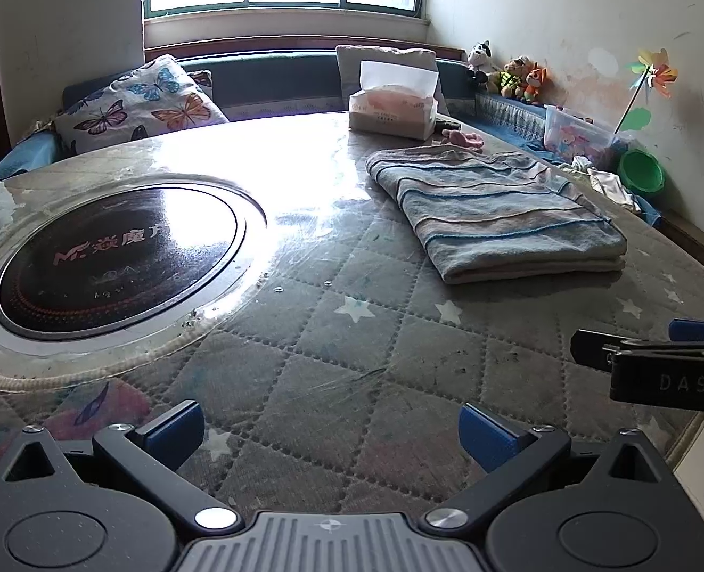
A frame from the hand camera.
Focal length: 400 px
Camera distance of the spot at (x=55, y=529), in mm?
It's roughly 44 mm from the lens.
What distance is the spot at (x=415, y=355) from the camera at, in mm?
About 213 mm.
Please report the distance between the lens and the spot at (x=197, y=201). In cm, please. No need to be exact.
Maybe 36 cm.
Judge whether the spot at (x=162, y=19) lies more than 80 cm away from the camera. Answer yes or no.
yes
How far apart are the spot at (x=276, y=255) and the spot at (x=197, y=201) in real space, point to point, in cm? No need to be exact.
About 14 cm.
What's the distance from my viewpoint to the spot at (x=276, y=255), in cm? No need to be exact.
28 cm.
